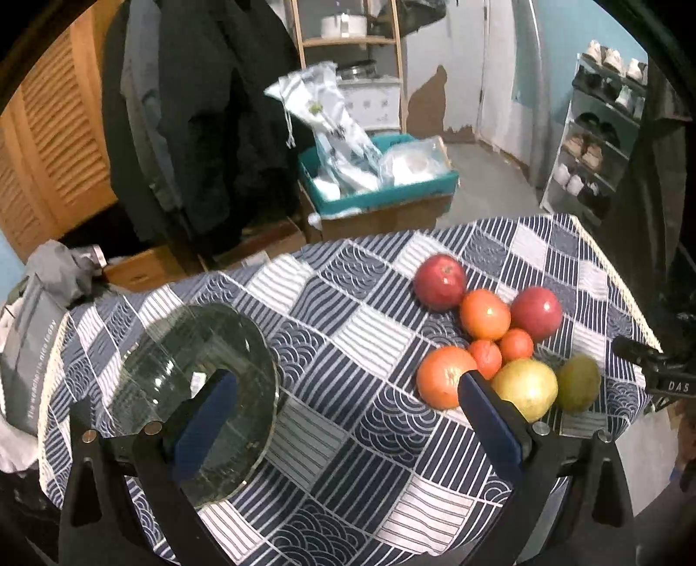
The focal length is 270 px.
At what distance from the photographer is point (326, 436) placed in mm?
223

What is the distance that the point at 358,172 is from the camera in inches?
22.66

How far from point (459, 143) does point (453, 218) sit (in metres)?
1.000

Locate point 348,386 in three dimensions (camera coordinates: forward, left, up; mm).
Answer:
(260, -2, -94)

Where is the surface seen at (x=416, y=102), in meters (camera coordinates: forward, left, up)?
(1.338, -0.443, 1.212)

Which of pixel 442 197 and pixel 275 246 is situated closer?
pixel 442 197

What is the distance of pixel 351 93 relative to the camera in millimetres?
601

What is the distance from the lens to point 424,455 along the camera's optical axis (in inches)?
8.59

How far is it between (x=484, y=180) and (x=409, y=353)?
1.360 meters

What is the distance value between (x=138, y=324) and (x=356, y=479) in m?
0.381

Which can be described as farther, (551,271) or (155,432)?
(551,271)

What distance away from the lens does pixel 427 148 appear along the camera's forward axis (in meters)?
0.535

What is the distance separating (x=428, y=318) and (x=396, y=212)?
0.340 meters

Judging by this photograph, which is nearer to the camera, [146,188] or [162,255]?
[146,188]

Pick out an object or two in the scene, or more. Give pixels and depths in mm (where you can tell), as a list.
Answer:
- clear glass bowl [196,392]
- shoe rack [600,131]
- blue-and-white patterned tablecloth [348,348]: 286 mm

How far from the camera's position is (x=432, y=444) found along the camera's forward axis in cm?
22.6

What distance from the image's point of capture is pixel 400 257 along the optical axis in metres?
0.368

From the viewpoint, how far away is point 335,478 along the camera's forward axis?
19.8cm
